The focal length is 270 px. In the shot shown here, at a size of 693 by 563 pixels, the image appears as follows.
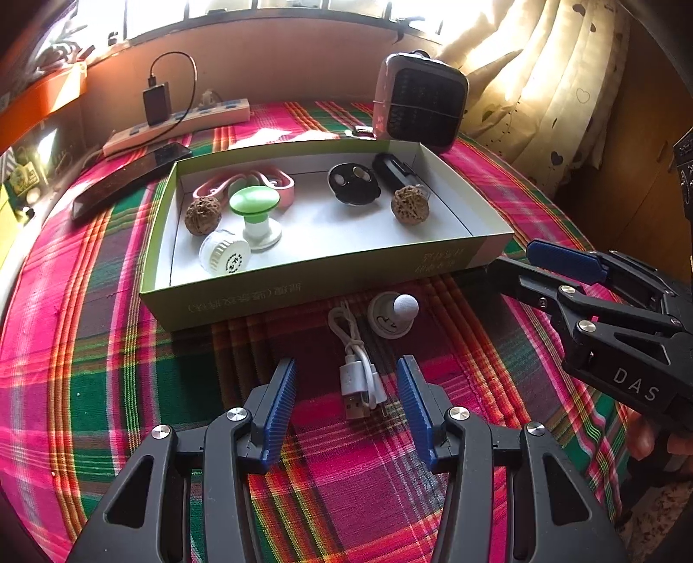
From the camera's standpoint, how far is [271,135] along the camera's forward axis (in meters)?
0.288

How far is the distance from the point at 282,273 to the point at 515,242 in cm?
22.7

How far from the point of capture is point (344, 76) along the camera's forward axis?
0.426 metres

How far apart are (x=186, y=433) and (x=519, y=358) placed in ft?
0.610

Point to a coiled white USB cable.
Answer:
(357,373)

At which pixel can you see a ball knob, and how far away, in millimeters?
(399,311), 121 millimeters

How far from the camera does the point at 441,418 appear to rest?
0.076 meters

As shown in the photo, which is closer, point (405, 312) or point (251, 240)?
point (405, 312)

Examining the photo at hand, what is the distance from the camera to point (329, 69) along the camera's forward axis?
1.337 feet

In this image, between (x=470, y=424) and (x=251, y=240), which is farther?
(x=251, y=240)

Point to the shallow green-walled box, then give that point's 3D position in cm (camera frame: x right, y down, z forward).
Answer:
(303, 288), at (-2.2, -0.3, 13.6)

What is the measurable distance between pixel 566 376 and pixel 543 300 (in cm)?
10.9

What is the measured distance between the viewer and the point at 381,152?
23.9cm

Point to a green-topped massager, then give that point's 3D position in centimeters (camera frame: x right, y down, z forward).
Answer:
[256,217], at (-5.6, -4.8, 15.4)

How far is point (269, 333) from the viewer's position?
13.7 cm

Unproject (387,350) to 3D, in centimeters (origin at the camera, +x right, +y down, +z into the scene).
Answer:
(2.2, 3.0, 14.1)

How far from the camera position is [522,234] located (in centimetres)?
23.8

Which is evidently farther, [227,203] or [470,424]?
[227,203]

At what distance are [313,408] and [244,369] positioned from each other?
1.54 inches

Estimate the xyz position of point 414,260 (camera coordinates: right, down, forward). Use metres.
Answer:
(0.039, -0.020, 0.149)

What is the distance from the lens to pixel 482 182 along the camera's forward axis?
0.975ft
